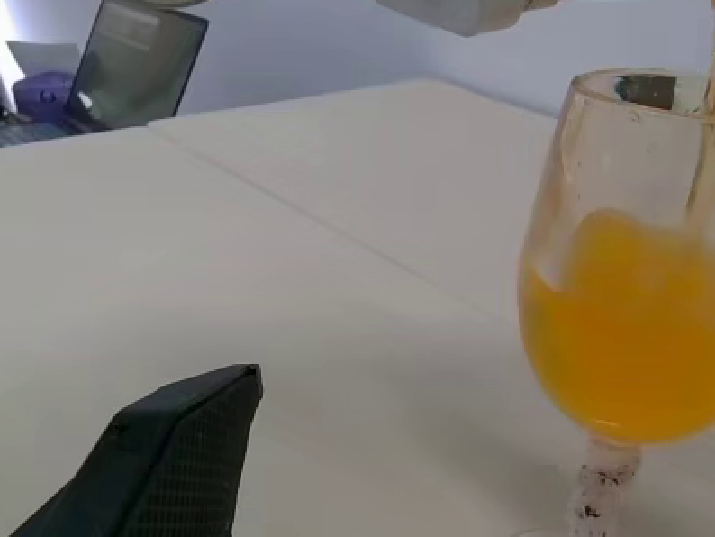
[request] I want to know how far the spot at x=406, y=530 is from the spot at x=597, y=247. [centimetres] No need to be exact. Answer in JSON.
[reply] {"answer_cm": 16}
[request] Estimate depth: the spot at x=591, y=298. [centimetres] No need to be exact. Answer in JSON.
[reply] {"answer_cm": 16}
[request] Tell me the distance from the viewpoint to the drink. [centimetres] No need to be exact. Answer in JSON.
[reply] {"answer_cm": 15}
